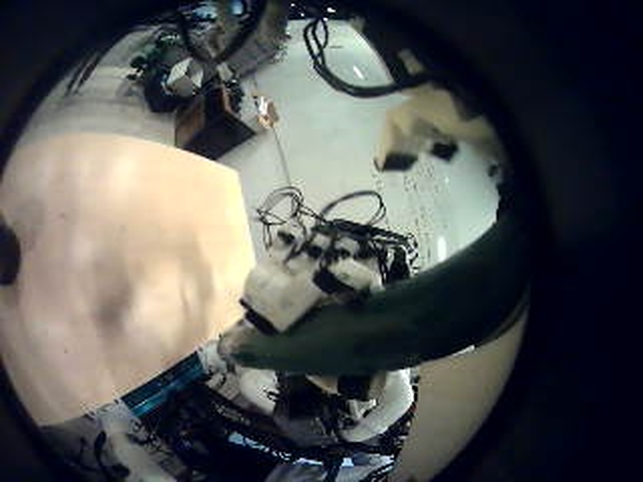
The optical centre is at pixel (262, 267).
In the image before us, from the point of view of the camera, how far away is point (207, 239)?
1.836ft

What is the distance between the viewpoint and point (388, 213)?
0.783 meters

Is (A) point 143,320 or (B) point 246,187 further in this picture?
(B) point 246,187

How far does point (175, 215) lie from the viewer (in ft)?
1.470

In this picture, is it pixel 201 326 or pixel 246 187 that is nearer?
pixel 201 326

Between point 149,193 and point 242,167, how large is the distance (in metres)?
1.150

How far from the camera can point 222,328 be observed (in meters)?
0.567

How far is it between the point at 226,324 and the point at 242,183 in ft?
4.045

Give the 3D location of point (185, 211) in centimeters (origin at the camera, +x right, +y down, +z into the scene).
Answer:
(-27.1, -19.7, 48.1)

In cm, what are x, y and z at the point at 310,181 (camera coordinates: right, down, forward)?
(36.4, -64.2, 100.4)

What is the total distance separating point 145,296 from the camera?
34.5cm

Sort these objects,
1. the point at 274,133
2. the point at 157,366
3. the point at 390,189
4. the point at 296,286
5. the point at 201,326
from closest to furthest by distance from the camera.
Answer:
the point at 296,286, the point at 157,366, the point at 201,326, the point at 390,189, the point at 274,133

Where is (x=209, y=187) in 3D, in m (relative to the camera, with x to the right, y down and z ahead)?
(-0.225, -0.345, 0.586)

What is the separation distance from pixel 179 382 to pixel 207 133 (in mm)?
1649

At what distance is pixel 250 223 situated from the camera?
4.333ft

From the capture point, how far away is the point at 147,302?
0.348 metres

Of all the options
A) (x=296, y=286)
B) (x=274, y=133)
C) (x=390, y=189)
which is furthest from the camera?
(x=274, y=133)

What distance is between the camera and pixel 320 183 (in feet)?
3.196

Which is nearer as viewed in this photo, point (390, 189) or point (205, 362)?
point (205, 362)

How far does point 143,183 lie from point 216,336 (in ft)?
1.934

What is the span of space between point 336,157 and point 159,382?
1.563 meters

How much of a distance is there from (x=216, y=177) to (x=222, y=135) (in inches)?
33.81

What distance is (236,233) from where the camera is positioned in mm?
710
